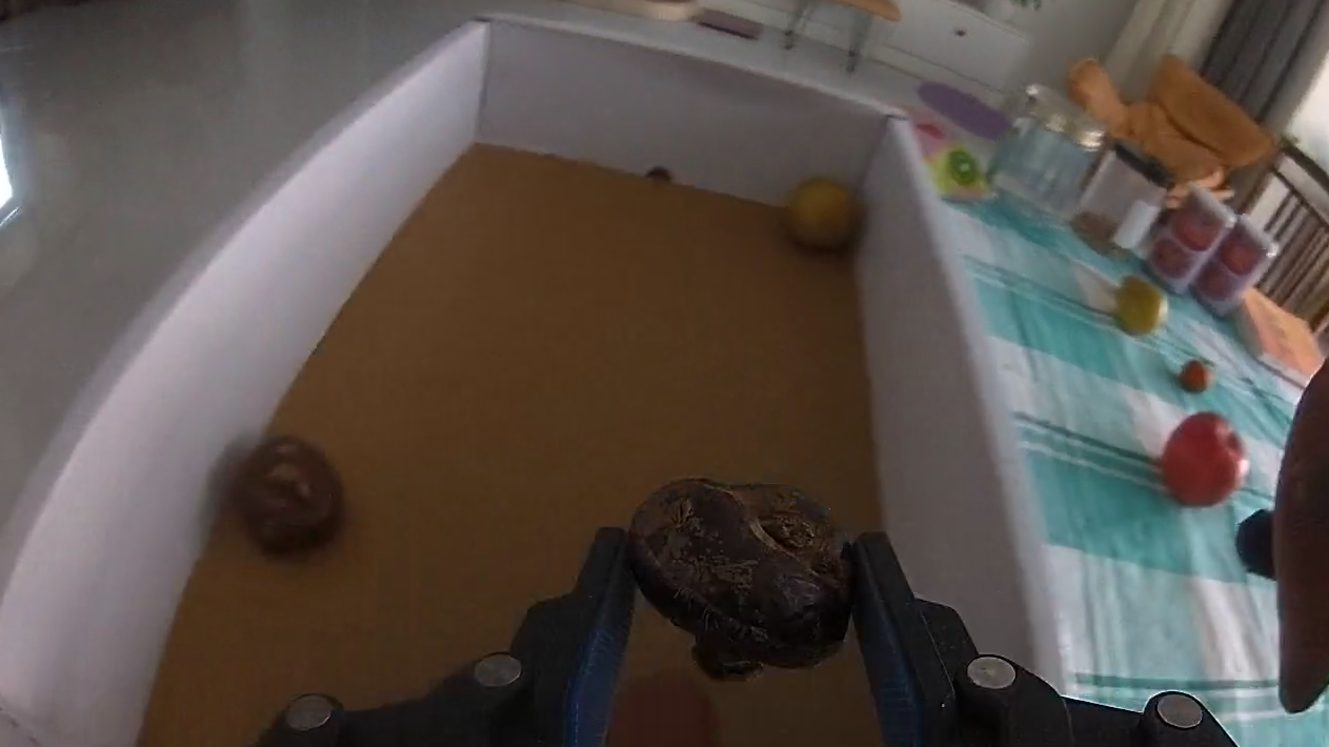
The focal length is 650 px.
In image terms, the vertical direction the yellow fruit at (1141, 307) must move to reach the red apple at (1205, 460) is down.
Moving the yellow-green fruit at (825, 217) over to the red apple requires a horizontal shift in the frame to the right.
direction to move the yellow-green fruit at (825, 217) to reach the striped teal cloth at (1158, 606), left or right: right
From the camera's view, relative to the yellow fruit at (1141, 307), the yellow-green fruit at (825, 217) is on the left.
the yellow fruit at (1141, 307) is the destination; in depth from the camera, the striped teal cloth at (1158, 606) goes farther
The vertical direction in the picture that takes the striped teal cloth at (1158, 606) to the yellow fruit at (1141, 307) is up.
Along the image's vertical axis, the striped teal cloth at (1158, 606) is displaced from the yellow-green fruit at (825, 217) in this direction: down.
